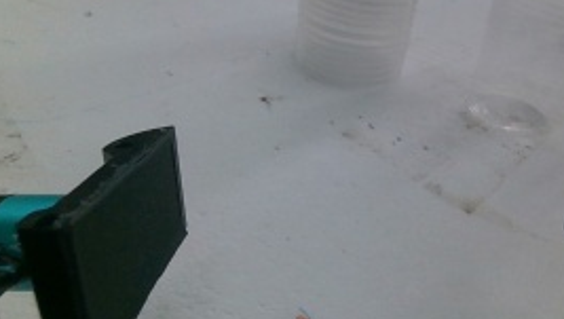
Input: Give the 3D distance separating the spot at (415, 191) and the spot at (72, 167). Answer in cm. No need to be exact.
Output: 14
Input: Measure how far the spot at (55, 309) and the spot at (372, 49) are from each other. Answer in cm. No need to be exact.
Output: 22
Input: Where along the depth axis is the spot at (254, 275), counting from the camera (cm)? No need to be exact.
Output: 16
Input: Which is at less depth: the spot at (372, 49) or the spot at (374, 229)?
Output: spot at (374, 229)
